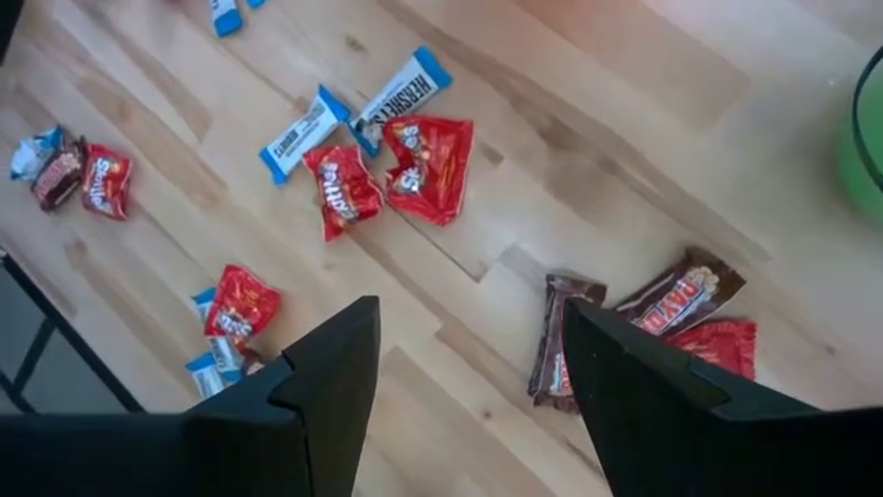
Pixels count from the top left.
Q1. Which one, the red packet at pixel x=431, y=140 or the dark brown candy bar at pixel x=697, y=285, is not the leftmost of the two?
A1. the dark brown candy bar

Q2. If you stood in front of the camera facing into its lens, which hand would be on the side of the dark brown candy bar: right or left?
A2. left

